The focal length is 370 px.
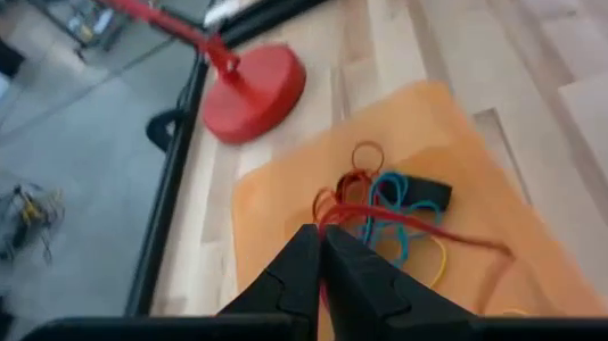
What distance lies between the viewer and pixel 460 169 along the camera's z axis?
0.960ft

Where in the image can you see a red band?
(400, 216)

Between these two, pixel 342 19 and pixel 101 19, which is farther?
pixel 101 19

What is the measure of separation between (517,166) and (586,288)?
3.59 inches

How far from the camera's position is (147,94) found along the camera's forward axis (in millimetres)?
2681

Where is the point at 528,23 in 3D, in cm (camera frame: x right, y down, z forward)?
(19.9, -13.1, 33.5)

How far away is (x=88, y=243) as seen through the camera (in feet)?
6.809

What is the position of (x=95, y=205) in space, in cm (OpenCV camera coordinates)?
(-131.9, 21.9, 225.4)

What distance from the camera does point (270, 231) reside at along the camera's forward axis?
1.155ft

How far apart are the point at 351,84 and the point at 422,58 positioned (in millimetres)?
77

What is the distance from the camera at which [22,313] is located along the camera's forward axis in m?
2.042

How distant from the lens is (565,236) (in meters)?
0.237

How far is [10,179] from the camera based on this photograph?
315.1 cm

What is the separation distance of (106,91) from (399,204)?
3.409 meters

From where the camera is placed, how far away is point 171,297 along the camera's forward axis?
0.373 metres

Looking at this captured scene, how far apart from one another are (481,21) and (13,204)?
10.500ft

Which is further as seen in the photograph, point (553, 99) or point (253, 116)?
point (253, 116)

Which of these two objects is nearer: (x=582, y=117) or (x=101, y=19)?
(x=582, y=117)
